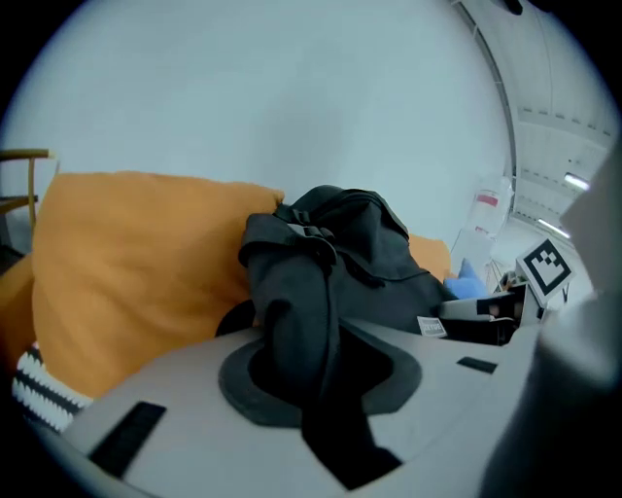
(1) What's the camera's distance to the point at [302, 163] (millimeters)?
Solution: Roughly 326 mm.
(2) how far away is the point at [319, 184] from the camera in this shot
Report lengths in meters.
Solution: Roughly 0.361 m.
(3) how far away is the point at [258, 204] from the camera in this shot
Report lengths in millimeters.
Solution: Roughly 222 mm.
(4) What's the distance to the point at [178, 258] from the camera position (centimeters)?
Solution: Roughly 13.7 cm.
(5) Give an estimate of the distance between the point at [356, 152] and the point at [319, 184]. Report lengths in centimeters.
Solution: Roughly 14.3 cm.
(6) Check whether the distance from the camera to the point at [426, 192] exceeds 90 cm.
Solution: No.
